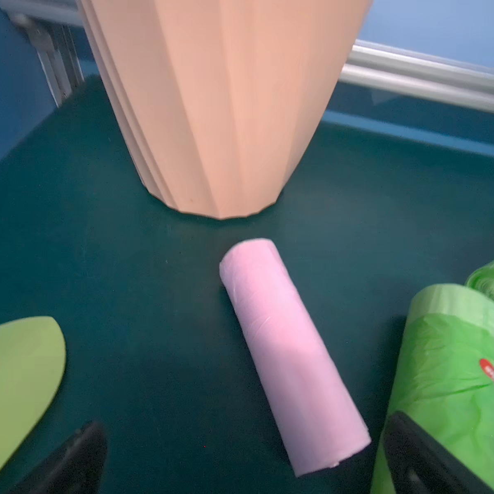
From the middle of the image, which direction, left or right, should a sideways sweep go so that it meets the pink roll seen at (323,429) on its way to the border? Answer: right
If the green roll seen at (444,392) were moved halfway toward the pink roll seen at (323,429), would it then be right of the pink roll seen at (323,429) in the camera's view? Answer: yes
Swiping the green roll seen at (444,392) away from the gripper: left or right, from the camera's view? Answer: right
